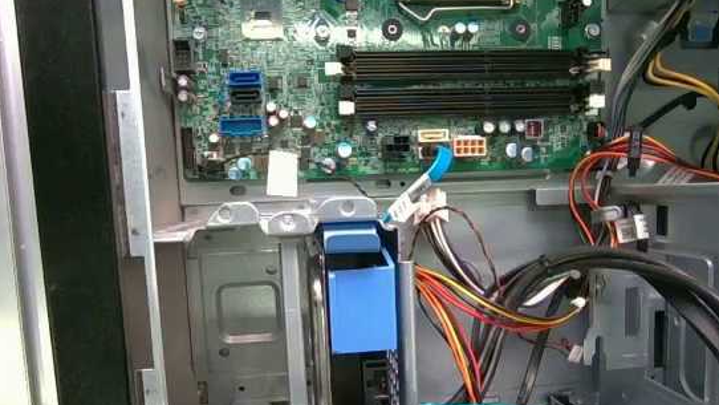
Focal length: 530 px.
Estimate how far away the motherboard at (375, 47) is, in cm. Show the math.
Actual span ≈ 24.4 cm
Opposite edges: (173, 53), (600, 42)
Span in the image = √((600 − 173)² + (53 − 42)²) = 427 px
Distance = focal length × actual span / span in the image = 530 × 24.4 / 427 = 30.3 cm
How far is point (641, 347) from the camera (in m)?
0.28
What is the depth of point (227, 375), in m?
0.32
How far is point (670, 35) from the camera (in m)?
0.29
